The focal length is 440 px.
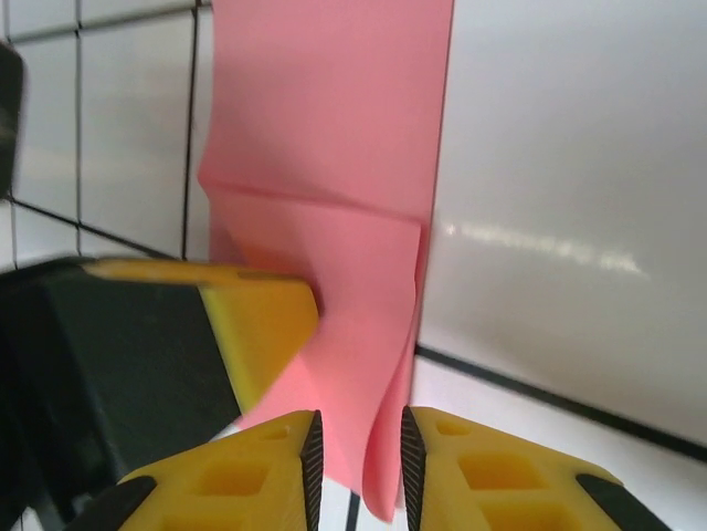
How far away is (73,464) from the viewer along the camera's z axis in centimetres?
10.8

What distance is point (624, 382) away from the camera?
93 millimetres

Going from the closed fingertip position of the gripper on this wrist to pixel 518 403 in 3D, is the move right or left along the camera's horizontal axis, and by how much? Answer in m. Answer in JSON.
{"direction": "right", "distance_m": 0.039}

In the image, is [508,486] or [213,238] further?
[213,238]

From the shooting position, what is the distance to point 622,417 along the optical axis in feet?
0.309

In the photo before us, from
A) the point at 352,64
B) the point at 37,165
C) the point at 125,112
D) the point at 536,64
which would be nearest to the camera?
the point at 536,64

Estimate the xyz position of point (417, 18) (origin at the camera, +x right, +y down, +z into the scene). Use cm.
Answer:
(1.7, -6.6, 11.3)

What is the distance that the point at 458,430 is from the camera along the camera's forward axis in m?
0.078

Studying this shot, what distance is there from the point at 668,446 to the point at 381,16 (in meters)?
0.124

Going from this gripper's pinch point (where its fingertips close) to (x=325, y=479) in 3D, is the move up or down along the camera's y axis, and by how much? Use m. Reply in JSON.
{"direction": "down", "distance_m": 0.037}

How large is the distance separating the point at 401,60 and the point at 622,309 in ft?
0.269

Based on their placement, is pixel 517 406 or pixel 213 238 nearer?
pixel 517 406

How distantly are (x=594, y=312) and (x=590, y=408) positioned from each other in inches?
0.87

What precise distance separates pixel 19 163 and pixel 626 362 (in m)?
0.348

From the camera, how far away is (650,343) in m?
0.090

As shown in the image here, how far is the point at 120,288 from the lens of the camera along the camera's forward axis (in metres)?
0.100

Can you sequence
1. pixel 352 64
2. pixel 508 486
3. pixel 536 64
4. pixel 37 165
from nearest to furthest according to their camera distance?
1. pixel 508 486
2. pixel 536 64
3. pixel 352 64
4. pixel 37 165

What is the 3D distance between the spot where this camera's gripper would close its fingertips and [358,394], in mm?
43

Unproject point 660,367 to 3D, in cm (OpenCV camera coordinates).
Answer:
(6.3, 2.0, 8.9)

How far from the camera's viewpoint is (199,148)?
0.171 metres

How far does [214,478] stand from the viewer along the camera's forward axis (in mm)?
71

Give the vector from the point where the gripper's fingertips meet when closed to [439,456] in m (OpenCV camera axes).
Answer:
(0.011, -0.005, -0.025)

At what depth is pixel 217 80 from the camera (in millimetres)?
161

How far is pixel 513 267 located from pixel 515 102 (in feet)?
0.126

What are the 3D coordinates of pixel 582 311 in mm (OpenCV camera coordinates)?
(51, 9, 97)

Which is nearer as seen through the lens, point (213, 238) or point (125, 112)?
point (213, 238)

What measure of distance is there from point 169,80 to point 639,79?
16.6 cm
